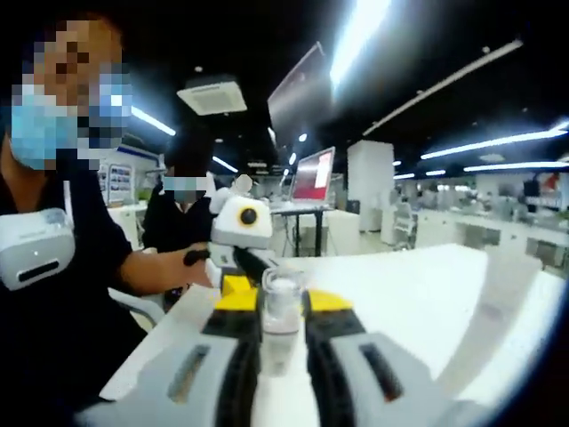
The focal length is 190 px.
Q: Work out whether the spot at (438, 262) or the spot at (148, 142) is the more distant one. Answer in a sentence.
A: The more distant is the spot at (148, 142).
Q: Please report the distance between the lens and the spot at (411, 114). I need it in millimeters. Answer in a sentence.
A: The camera is 2808 millimetres from the spot at (411, 114).
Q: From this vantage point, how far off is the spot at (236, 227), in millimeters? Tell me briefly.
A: Estimated at 229 millimetres.
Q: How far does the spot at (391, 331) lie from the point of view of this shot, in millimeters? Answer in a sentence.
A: It's roughly 248 millimetres from the lens.
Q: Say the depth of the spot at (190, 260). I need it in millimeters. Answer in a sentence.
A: It's 215 millimetres away.
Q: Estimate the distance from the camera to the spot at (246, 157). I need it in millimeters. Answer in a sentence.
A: It's roughly 5567 millimetres from the lens.
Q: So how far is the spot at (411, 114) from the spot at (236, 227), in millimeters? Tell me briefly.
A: Straight line: 4229 millimetres.
